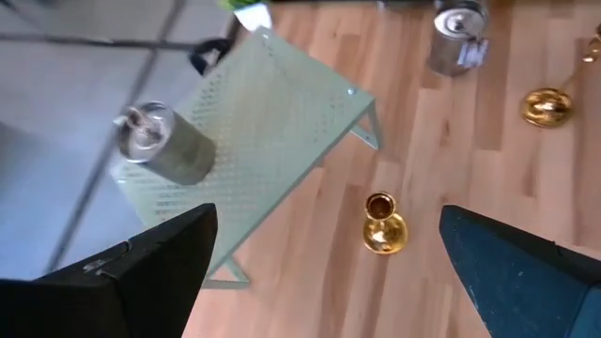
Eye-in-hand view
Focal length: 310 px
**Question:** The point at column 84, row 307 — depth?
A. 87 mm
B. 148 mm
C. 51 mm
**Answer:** C

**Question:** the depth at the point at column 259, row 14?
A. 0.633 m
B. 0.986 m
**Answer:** A

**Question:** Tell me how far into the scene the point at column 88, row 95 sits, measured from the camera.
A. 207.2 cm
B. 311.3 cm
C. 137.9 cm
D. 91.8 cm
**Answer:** A

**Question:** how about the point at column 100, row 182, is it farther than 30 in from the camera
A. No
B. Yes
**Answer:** B

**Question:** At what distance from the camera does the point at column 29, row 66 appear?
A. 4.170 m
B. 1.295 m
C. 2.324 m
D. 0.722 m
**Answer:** C

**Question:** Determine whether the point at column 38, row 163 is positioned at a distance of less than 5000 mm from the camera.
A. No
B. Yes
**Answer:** B

